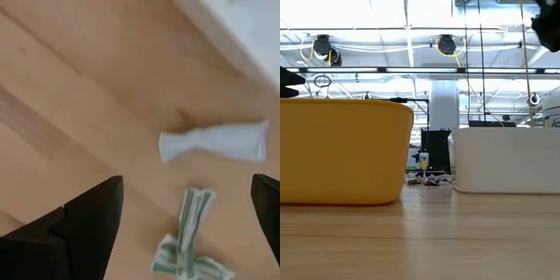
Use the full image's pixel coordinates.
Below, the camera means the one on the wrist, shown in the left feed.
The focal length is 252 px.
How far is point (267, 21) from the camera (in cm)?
17.4
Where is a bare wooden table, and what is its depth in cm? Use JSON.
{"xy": [14, 117], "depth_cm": 18.9}
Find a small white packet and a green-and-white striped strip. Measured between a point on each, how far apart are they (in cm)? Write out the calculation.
Small white packet: pixel (214, 143), depth ≈ 19.7 cm
Green-and-white striped strip: pixel (190, 238), depth ≈ 21.7 cm
Gap in the image plane ≈ 8.4 cm
Depth gap = 21.7 − 19.7 = 2.0 cm
Distance = √(gap in the image plane² + depth gap²) = √(8.4² + 2.0²) = 8.6 cm
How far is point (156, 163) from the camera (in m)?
0.203
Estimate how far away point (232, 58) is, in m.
0.181
